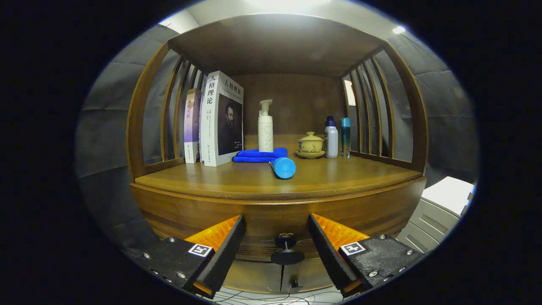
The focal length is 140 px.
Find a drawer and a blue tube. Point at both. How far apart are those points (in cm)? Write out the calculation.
Drawer: at (279, 231), depth ≈ 14.5 cm
Blue tube: at (283, 167), depth ≈ 19.7 cm
Difference across the image ≈ 8.6 cm
Depth difference = 19.7 - 14.5 = 5.2 cm
Distance = √(difference across the image² + depth difference²) = √(8.6² + 5.2²) = 10.0 cm
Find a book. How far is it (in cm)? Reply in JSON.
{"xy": [222, 118], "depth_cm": 30.5}
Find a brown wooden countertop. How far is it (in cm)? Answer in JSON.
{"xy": [338, 176], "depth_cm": 20.2}
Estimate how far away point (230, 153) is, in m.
0.353
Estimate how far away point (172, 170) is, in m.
0.233
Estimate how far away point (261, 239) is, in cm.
14.7
